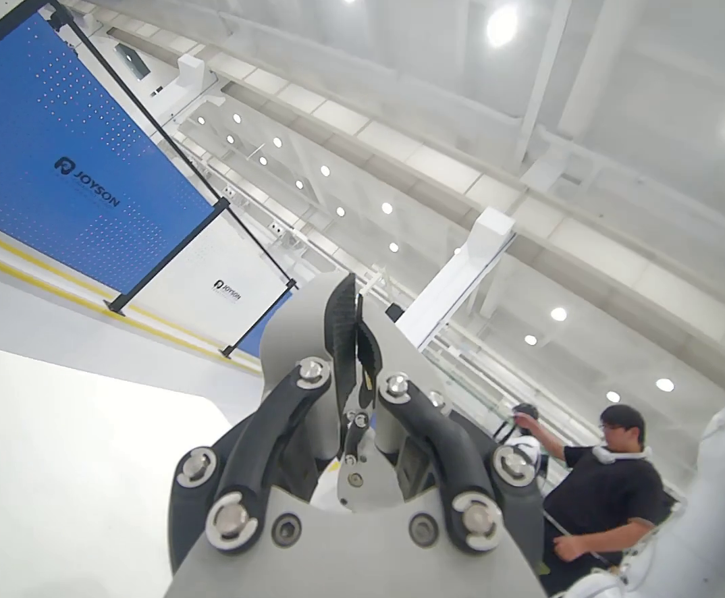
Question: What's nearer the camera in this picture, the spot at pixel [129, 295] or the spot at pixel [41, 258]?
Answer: spot at pixel [41, 258]

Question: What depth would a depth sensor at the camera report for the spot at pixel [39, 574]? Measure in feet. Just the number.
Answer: 0.7

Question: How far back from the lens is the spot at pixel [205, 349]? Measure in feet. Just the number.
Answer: 10.2

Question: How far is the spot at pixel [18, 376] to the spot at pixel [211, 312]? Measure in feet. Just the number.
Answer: 9.5

